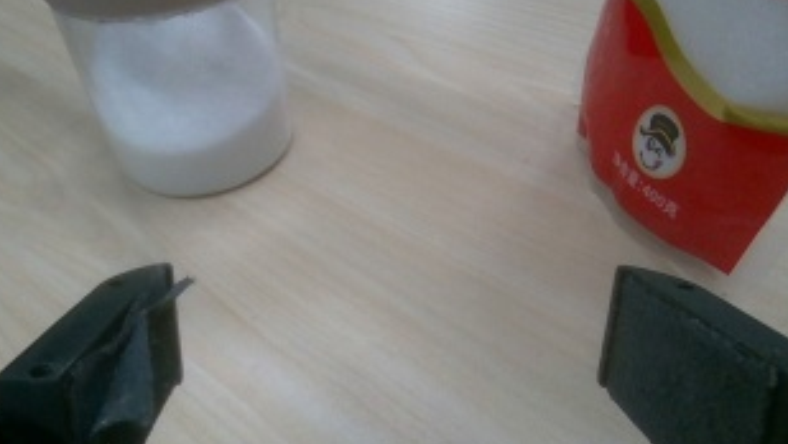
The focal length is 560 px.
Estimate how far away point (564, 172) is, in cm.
22.7
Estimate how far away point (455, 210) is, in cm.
21.5
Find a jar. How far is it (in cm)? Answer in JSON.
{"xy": [164, 16], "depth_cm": 17.4}
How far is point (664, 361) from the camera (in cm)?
8.2
